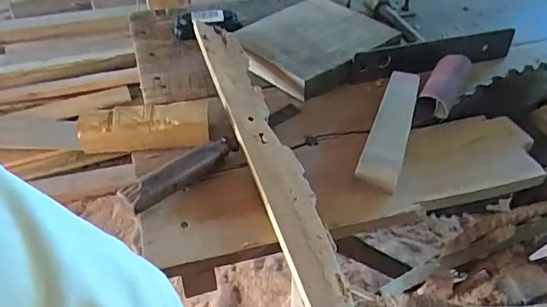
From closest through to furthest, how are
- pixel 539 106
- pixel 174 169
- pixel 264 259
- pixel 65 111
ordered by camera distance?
1. pixel 174 169
2. pixel 539 106
3. pixel 264 259
4. pixel 65 111

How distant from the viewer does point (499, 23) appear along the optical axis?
822 millimetres

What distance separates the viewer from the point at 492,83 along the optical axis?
0.62 m

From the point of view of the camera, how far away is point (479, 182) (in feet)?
1.83

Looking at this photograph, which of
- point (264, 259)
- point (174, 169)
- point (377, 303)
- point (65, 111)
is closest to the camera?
point (174, 169)

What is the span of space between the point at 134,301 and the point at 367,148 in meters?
0.37

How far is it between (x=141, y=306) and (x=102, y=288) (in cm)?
2.5

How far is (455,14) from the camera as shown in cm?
86.4

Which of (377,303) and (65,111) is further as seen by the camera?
(65,111)

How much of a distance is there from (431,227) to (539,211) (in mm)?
870

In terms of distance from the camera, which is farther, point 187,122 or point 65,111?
point 65,111

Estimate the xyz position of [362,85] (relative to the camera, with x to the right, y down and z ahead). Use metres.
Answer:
(0.123, -0.094, 0.689)

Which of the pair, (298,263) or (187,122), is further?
(187,122)

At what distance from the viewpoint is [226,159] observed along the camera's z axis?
571 mm

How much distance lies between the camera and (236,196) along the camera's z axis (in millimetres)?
541

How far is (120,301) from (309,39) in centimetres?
57.9

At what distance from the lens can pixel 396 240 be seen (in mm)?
1452

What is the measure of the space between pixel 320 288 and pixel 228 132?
0.776 ft

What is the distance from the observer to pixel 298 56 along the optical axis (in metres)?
0.67

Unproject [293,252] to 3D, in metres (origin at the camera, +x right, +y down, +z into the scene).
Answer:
(0.019, 0.093, 0.472)

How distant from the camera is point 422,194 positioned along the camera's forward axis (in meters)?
0.54

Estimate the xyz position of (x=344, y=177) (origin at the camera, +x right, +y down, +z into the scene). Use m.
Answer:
(0.078, 0.026, 0.550)

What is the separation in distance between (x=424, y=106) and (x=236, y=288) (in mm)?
841
